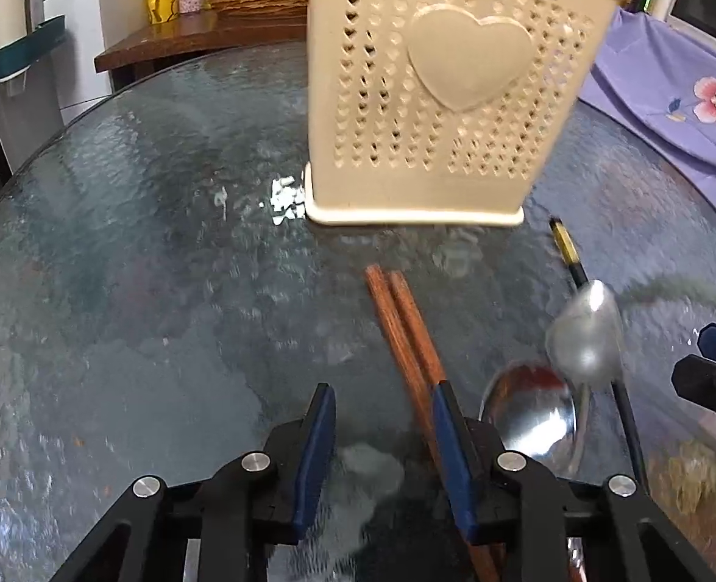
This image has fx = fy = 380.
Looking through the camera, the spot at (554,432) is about 0.12 m away.
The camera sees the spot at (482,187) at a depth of 0.19 m.
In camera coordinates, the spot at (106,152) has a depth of 0.25 m.
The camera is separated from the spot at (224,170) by 0.23 m.
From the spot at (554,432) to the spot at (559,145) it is 0.30 m.
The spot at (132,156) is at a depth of 0.24 m.
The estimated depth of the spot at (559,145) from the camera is 0.31 m.
